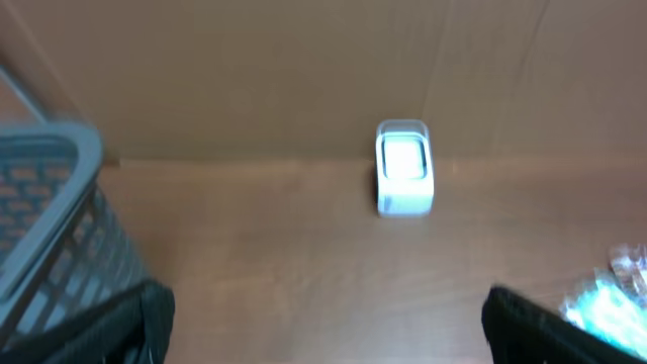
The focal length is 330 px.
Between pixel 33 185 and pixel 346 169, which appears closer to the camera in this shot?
pixel 33 185

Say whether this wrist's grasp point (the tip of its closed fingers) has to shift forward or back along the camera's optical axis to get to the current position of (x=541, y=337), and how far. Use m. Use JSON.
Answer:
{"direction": "back", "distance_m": 0.024}

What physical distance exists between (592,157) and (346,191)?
499 millimetres

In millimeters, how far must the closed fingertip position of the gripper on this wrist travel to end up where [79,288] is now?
269

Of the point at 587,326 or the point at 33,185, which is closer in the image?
the point at 33,185

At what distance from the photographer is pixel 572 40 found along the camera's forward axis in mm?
494

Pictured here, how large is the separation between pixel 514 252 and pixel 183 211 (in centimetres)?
55.7

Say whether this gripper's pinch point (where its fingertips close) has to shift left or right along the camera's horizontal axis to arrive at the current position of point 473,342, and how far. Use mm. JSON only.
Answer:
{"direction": "right", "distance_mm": 193}

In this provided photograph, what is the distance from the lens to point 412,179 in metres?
0.533

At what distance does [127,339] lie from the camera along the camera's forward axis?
0.258 feet

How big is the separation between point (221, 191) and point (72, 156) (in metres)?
0.326

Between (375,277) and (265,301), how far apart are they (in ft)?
0.540

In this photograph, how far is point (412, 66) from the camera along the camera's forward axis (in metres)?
0.529

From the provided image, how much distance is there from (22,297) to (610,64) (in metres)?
0.763

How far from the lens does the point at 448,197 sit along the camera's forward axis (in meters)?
0.588

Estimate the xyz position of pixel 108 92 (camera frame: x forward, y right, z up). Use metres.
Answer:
(0.582, -0.389, 0.162)

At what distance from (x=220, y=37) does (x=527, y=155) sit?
611 millimetres

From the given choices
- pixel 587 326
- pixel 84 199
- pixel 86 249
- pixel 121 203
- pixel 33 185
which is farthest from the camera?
pixel 121 203

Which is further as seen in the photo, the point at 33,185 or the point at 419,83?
the point at 419,83

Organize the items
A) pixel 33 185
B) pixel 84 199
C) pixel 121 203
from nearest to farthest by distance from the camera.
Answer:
pixel 84 199 → pixel 33 185 → pixel 121 203

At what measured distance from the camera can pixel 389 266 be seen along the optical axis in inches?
19.75

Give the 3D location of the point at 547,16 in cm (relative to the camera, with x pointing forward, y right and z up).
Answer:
(46.9, 32.0, 24.1)

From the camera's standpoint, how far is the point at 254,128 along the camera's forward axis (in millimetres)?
633

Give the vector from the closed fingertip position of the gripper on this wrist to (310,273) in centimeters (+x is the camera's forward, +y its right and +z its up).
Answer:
(40.3, -2.2, -10.3)

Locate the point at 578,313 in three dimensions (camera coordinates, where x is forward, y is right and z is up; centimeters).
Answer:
(42.6, 33.1, -17.1)

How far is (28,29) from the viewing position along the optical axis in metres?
0.505

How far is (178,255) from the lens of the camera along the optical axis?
52.6 cm
